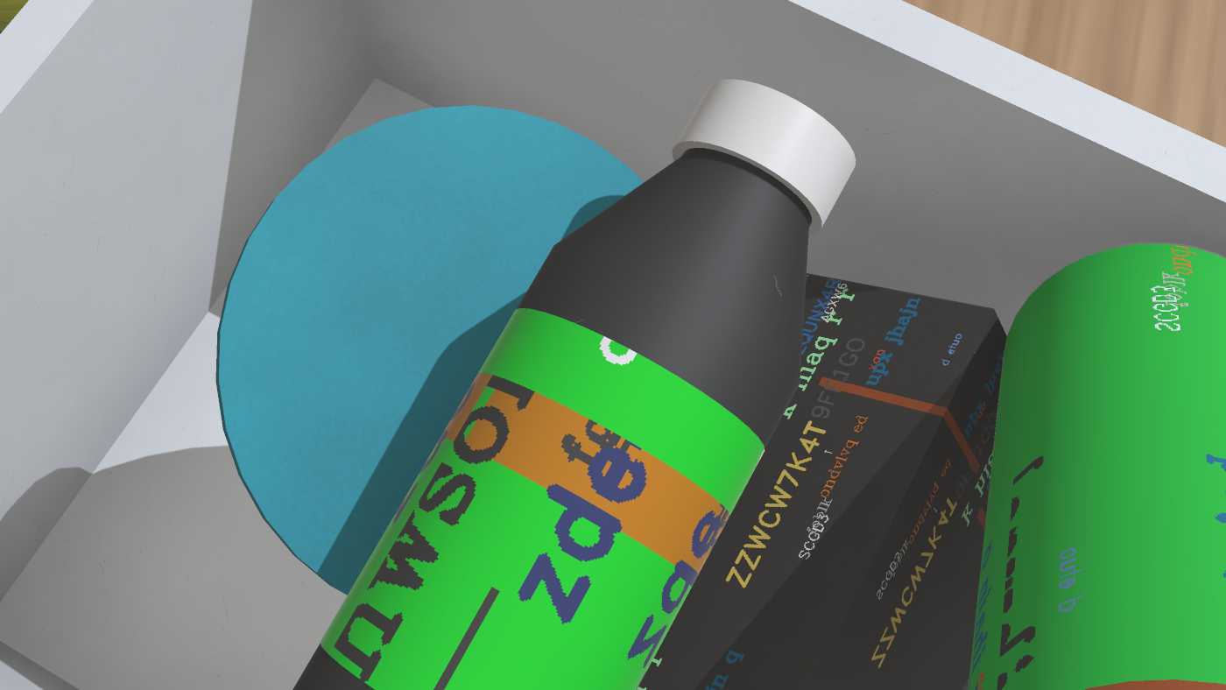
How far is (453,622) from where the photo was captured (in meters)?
0.196

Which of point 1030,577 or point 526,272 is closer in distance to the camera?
point 1030,577

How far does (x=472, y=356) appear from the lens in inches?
9.69

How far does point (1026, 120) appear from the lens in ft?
0.805

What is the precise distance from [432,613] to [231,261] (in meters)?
0.182

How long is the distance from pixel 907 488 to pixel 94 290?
0.183 m

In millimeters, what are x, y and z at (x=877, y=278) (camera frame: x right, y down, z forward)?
(66, -17, 328)

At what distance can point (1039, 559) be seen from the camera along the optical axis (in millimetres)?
177

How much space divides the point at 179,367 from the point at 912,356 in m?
0.194

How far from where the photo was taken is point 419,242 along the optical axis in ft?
0.799

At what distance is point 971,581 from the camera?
0.272 meters

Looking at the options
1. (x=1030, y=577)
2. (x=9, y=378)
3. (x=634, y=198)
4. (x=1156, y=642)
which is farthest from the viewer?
(x=9, y=378)

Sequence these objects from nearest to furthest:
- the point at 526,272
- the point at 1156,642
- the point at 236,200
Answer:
the point at 1156,642, the point at 526,272, the point at 236,200

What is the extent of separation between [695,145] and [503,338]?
0.155 feet

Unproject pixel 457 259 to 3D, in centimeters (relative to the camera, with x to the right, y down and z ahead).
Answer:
(-2.9, -1.6, 24.6)

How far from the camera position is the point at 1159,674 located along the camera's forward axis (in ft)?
0.480

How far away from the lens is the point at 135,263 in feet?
1.008

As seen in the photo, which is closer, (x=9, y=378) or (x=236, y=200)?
(x=9, y=378)

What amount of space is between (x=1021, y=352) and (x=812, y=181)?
51 millimetres

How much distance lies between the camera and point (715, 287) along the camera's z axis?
8.17 inches

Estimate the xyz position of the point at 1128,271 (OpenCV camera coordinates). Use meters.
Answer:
(0.091, -0.013, 0.234)

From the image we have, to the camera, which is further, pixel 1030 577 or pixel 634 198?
pixel 634 198

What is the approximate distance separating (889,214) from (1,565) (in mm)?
226
